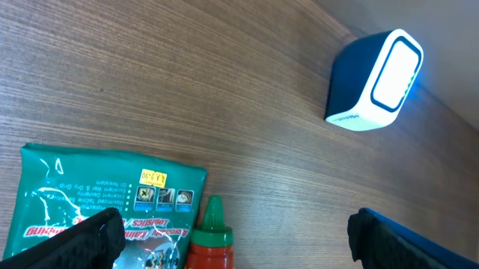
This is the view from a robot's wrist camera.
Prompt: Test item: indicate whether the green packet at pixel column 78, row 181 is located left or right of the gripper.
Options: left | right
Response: left

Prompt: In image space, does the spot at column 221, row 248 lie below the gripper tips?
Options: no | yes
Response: yes

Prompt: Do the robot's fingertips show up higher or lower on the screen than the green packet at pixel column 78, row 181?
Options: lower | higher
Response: lower

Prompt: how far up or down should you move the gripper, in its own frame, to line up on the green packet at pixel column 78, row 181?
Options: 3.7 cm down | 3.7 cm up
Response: 3.7 cm down

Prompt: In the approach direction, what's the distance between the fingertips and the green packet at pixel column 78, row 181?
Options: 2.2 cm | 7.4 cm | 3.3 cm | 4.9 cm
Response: 7.4 cm

